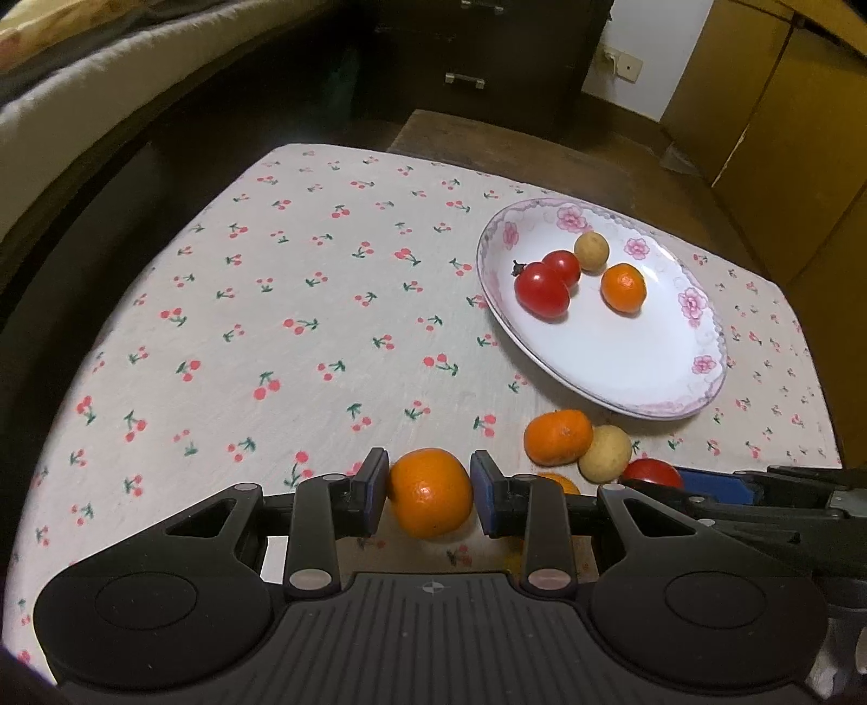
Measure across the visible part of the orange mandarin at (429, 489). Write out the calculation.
Physical span ≈ 3.3 cm
Edge pixels: (416, 450), (444, 535)
Span in pixels = sqrt((444 - 416)^2 + (535 - 450)^2) = 89 px
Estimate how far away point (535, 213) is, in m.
0.280
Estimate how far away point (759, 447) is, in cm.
23.0
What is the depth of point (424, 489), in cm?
13.8
